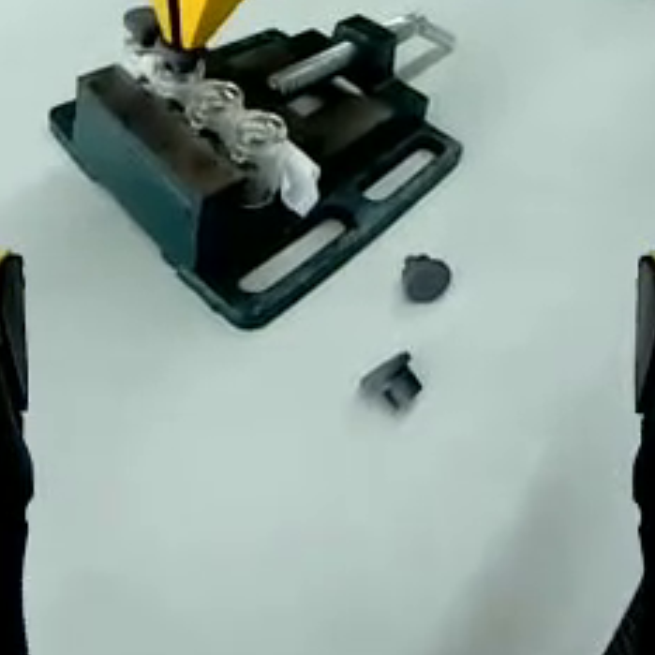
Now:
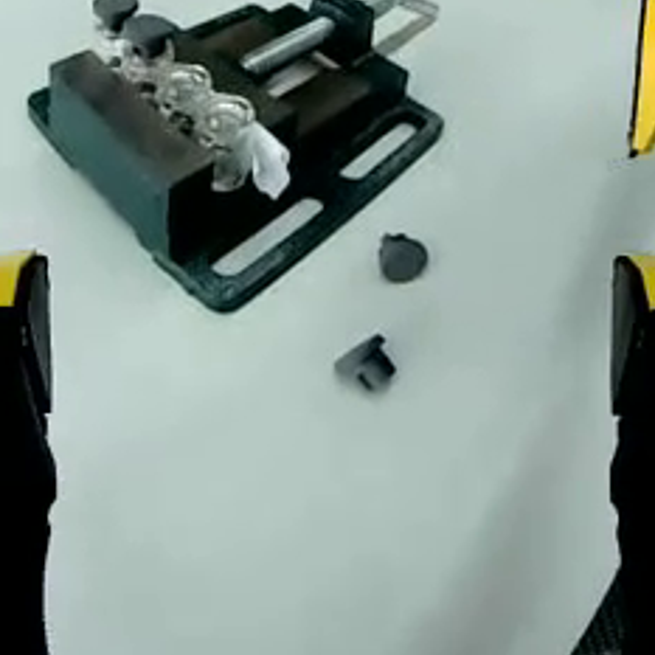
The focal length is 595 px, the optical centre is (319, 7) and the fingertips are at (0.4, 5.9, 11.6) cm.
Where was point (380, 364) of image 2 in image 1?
[407, 380]
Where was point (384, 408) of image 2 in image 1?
[408, 425]
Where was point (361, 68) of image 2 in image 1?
[383, 93]
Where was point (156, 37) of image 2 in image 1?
[186, 54]
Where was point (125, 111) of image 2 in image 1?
[154, 125]
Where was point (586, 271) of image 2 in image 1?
[602, 290]
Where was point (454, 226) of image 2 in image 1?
[475, 248]
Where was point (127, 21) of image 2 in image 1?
[157, 37]
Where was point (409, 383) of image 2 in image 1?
[433, 401]
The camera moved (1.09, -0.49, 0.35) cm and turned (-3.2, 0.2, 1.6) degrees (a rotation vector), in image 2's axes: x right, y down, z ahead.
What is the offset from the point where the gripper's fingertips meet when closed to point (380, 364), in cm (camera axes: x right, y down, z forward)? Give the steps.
Same point in image 1: (407, 380)
Lens distortion: too large to triangulate
Estimated depth ≈ 16.2 cm
Right of the camera ≈ 1.9 cm
Down from the camera ≈ 11.2 cm
Offset = (right, down, depth) - fingertips = (1.9, 11.2, 16.2) - (0.4, 5.9, 11.6) = (1.5, 5.3, 4.6) cm
If I closed now, would that point be between the fingertips? no
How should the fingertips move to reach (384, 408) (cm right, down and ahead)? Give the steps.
Same point in image 1: (408, 425)
Lens distortion: too large to triangulate
Estimated depth ≈ 15.8 cm
Right of the camera ≈ 2.1 cm
Down from the camera ≈ 12.8 cm
Offset = (right, down, depth) - fingertips = (2.1, 12.8, 15.8) - (0.4, 5.9, 11.6) = (1.7, 6.9, 4.2) cm
If I closed now, would that point be between the fingertips? no
